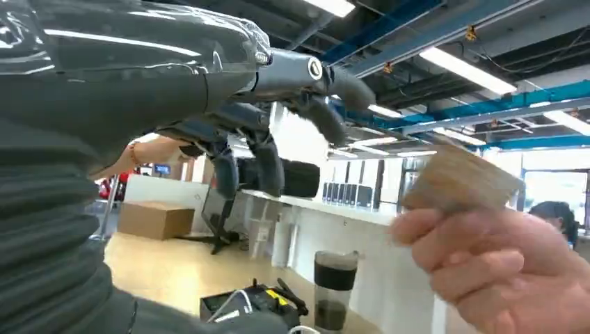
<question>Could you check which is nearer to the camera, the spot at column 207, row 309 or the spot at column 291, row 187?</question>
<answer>the spot at column 207, row 309</answer>
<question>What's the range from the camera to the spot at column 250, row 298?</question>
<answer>roughly 54.6 cm</answer>
